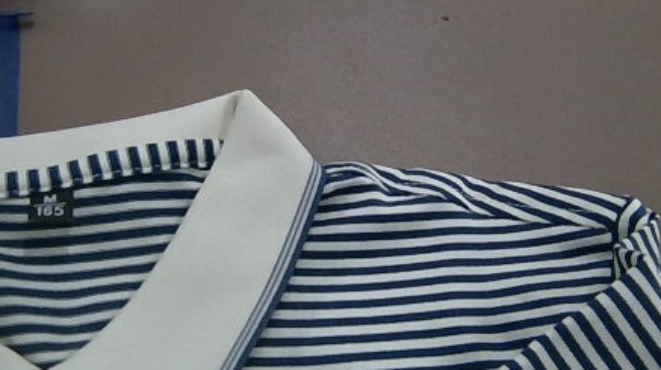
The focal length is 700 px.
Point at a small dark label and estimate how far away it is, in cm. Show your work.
Pixel: (50, 209)
Edges: (29, 206), (73, 206)
Apparent span = 73 - 29 = 44 px
Real span ≈ 1.4 cm
Distance from the camera = focal length · real span / apparent span = 700 · 1.4 / 44 = 22.3 cm
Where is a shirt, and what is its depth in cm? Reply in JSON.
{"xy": [155, 329], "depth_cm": 21.7}
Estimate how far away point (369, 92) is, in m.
0.288
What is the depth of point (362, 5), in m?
0.314
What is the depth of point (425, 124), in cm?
28.1
